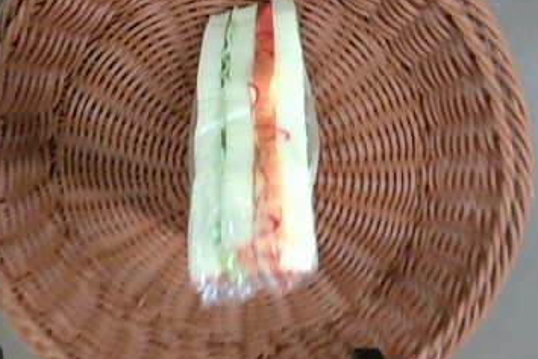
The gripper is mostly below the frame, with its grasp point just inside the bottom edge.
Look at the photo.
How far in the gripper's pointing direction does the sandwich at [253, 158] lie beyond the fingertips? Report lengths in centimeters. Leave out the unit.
9.3
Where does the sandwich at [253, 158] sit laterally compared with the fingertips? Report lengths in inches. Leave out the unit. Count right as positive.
1.0
